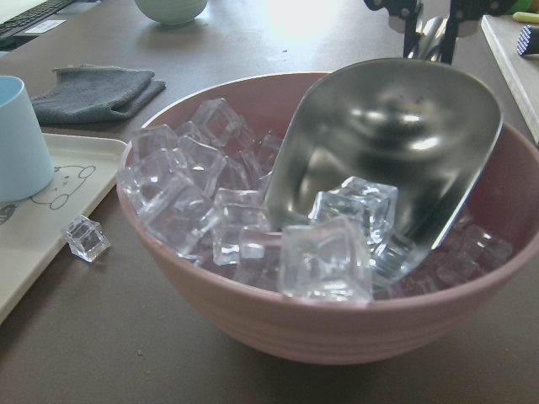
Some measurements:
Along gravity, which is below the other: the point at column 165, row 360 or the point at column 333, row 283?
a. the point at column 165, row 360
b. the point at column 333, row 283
a
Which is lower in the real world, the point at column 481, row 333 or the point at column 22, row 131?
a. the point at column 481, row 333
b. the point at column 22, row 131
a
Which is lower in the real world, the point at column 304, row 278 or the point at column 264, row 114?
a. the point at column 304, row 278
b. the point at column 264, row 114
b
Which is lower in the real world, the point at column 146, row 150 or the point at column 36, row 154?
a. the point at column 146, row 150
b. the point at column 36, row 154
b
